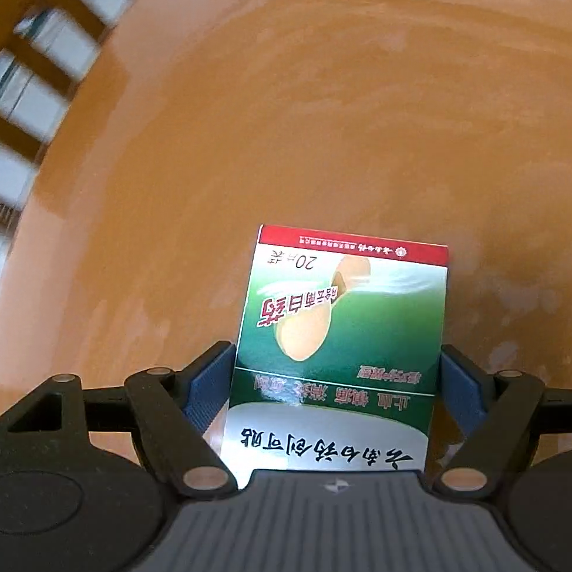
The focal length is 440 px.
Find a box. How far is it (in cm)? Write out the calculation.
Pixel: (333, 386)
Edges: (237, 352), (436, 377)
Span in pixels = √((436 - 237)² + (377 - 352)²) = 201 px
Physical span ≈ 5.7 cm
Distance from the camera = focal length × physical span / span in pixels = 440 × 5.7 / 201 = 12.5 cm
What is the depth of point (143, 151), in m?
0.21
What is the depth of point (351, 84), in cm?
20.9
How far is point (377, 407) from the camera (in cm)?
11.7
